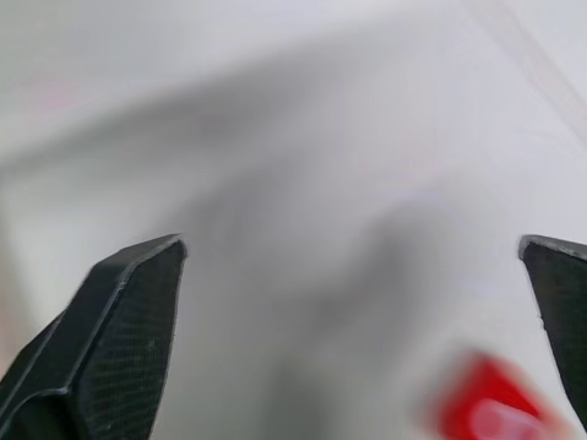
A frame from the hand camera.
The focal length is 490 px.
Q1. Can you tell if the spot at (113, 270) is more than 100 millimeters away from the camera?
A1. no

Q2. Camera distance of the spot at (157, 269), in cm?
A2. 8.5 centimeters

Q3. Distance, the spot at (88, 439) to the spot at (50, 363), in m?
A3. 0.011 meters

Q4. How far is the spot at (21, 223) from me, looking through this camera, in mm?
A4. 143 millimeters

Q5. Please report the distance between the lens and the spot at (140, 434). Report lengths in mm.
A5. 74 millimeters

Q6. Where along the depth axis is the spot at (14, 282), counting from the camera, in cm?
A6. 13.5 centimeters

